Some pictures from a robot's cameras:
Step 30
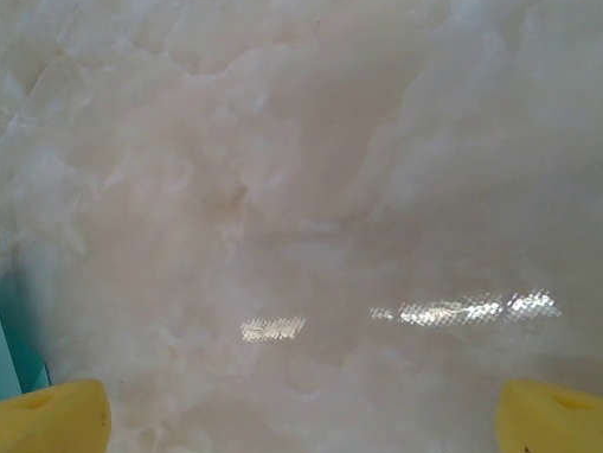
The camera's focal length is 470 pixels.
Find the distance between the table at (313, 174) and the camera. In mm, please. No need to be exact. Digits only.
140

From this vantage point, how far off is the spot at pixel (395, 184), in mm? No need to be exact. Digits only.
127

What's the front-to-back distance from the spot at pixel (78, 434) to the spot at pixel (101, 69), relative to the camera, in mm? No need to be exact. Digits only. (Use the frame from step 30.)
113

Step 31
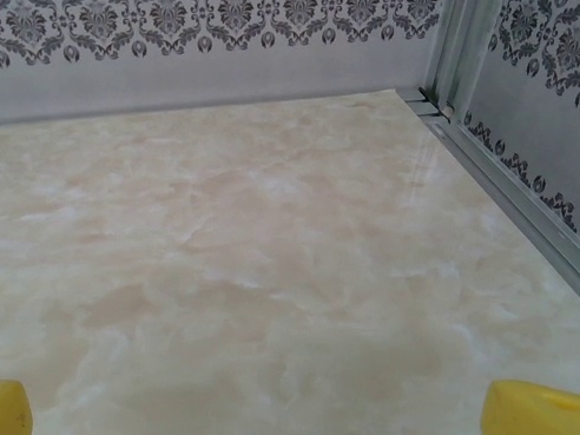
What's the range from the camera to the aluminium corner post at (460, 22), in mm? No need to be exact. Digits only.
400

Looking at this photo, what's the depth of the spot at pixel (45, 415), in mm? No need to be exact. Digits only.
186

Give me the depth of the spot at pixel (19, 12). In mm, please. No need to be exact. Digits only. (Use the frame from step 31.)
326

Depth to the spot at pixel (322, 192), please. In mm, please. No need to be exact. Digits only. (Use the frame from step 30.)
138

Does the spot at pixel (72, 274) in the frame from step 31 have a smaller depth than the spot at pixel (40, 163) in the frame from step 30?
nope

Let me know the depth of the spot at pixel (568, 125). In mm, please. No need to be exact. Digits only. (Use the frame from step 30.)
107

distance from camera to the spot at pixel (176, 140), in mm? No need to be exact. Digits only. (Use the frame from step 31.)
352

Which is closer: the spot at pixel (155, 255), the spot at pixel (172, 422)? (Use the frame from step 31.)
spot at pixel (172, 422)

